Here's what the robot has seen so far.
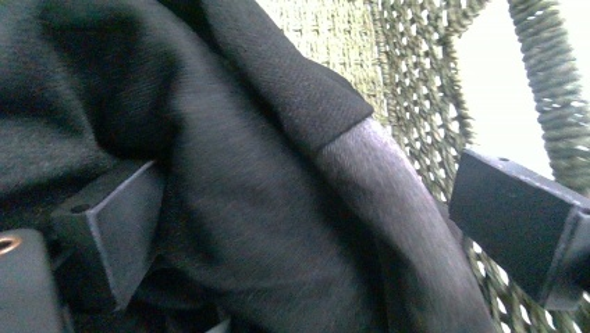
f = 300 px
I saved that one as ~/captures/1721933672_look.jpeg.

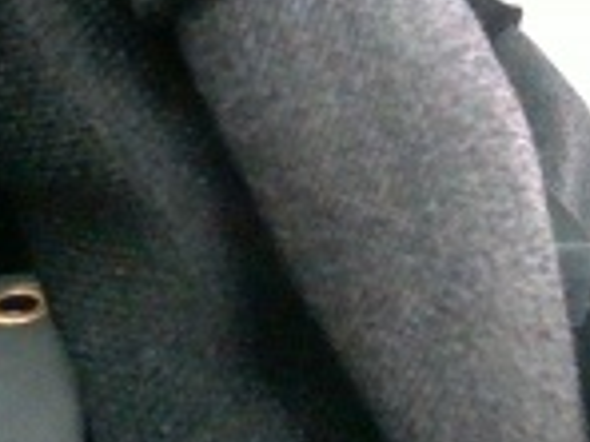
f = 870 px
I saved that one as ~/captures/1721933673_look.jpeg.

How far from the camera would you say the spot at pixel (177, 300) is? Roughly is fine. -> roughly 7 cm
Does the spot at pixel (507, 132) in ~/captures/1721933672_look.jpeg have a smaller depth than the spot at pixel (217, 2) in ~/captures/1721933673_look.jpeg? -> no
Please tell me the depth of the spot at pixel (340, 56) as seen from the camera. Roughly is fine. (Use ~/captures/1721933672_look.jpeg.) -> roughly 21 cm
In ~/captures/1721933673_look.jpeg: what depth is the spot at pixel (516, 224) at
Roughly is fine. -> roughly 7 cm
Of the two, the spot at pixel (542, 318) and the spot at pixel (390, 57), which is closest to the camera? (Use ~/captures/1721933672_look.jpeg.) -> the spot at pixel (542, 318)
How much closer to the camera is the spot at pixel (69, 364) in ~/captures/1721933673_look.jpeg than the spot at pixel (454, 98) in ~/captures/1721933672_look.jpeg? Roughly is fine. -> 8 cm
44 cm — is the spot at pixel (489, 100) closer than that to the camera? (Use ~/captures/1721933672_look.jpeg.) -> yes
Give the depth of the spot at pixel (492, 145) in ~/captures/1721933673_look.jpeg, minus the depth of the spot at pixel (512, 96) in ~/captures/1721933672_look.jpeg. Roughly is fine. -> -17 cm
